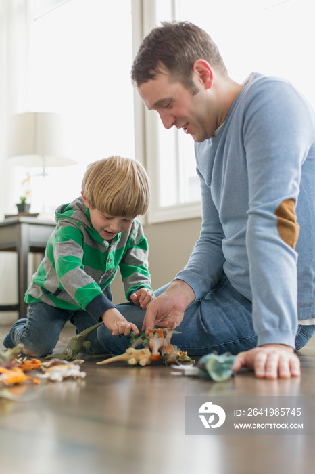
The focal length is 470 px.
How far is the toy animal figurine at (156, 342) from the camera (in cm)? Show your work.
Opposite edges: (156, 329), (157, 360)
Real span ≈ 7.1 cm
Span in the image = √((157 - 156)² + (360 - 329)²) = 31 px
Depth = focal length × real span / span in the image = 470 × 7.1 / 31 = 107.6 cm
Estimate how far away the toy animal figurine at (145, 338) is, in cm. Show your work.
Opposite edges: (130, 342), (181, 332)
Real span ≈ 12.4 cm
Span in the image = √((181 - 130)² + (342 - 332)²) = 52 px
Depth = focal length × real span / span in the image = 470 × 12.4 / 52 = 112.1 cm
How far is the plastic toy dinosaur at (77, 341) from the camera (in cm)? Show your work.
Opposite edges: (55, 357), (102, 322)
Real span ≈ 14.8 cm
Span in the image = √((102 - 55)² + (357 - 322)²) = 59 px
Depth = focal length × real span / span in the image = 470 × 14.8 / 59 = 117.9 cm
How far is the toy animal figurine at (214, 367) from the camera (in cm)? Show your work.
Opposite edges: (197, 365), (233, 365)
Real span ≈ 6.2 cm
Span in the image = 233 - 197 = 36 px
Depth = focal length × real span / span in the image = 470 × 6.2 / 36 = 80.9 cm
